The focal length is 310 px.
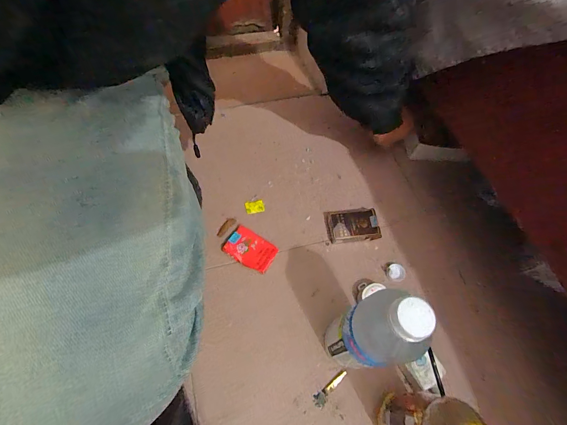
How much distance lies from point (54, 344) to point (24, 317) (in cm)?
2.0

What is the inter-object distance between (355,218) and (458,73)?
0.919 feet

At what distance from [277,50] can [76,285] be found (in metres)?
0.814

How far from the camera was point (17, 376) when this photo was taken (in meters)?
0.153

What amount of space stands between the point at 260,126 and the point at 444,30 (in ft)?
1.334

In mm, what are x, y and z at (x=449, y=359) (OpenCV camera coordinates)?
(272, 242, 501)

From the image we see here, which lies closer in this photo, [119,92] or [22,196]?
[22,196]

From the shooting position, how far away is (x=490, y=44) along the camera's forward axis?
13.73 inches

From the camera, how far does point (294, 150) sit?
68.0 centimetres

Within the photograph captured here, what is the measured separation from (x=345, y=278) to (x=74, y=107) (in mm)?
471

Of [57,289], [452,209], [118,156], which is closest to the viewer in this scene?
[57,289]

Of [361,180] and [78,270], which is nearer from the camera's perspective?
[78,270]

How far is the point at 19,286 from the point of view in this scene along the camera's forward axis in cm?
16.0

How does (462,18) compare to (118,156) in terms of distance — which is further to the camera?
(462,18)

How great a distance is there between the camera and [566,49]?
27.6cm

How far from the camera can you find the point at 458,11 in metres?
0.375

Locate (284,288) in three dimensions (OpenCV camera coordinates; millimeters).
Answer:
(1, 134, 537)

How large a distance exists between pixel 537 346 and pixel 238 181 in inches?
22.80

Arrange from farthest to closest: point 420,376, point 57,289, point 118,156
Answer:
point 420,376
point 118,156
point 57,289

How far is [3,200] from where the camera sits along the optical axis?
169 mm

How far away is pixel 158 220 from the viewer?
21.5cm

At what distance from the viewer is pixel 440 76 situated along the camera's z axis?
43.3 centimetres

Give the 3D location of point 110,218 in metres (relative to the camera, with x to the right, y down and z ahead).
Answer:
(-0.109, 0.004, 0.193)
